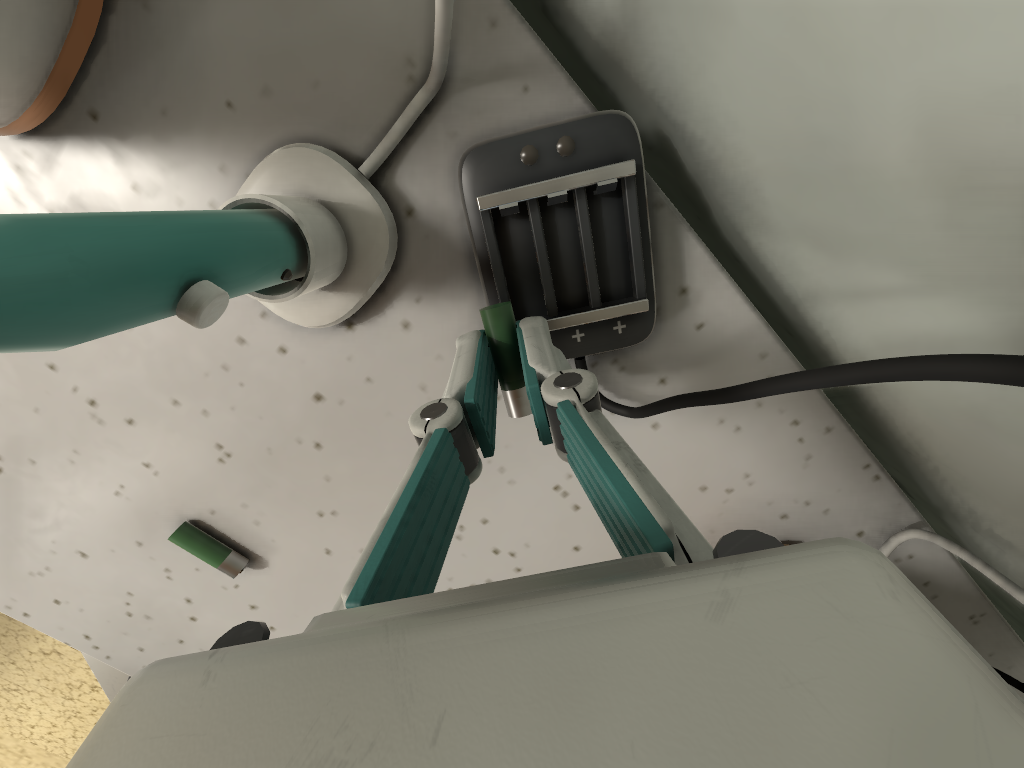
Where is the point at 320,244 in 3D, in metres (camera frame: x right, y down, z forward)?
(-0.080, -0.058, 0.175)

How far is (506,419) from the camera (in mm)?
256

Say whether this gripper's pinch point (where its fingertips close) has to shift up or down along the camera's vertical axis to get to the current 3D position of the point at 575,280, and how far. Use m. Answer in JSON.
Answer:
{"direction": "up", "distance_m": 0.043}

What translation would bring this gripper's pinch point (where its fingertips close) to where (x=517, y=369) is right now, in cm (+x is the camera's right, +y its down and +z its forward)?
(0.4, 0.1, 0.8)

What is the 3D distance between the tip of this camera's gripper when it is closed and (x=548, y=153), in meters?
0.10

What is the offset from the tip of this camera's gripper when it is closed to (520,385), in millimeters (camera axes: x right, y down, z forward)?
(5, 8, 10)

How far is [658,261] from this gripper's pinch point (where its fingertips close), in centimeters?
10.7

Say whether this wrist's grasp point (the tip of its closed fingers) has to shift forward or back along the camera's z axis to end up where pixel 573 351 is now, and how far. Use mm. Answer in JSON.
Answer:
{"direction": "forward", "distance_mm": 46}

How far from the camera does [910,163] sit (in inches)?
3.95

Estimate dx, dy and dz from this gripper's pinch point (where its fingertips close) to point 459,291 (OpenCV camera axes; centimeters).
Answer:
(-2.6, -4.3, 5.4)

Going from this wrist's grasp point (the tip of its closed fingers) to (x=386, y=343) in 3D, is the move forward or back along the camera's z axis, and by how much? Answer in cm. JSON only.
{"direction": "forward", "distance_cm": 6.6}

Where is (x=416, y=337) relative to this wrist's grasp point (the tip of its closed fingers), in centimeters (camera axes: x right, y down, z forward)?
(-5.2, -1.9, 6.4)

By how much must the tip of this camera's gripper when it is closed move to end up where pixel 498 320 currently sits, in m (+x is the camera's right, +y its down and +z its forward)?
(-0.004, -0.019, 0.001)

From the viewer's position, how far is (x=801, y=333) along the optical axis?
25.9cm

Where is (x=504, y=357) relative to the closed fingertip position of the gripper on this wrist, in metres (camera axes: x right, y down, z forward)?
(-0.001, -0.004, 0.005)

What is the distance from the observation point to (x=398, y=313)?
0.759 feet

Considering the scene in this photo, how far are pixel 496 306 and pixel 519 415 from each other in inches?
1.90

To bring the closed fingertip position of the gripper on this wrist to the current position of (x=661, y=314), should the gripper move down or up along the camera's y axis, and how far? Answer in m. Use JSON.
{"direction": "up", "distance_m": 0.031}
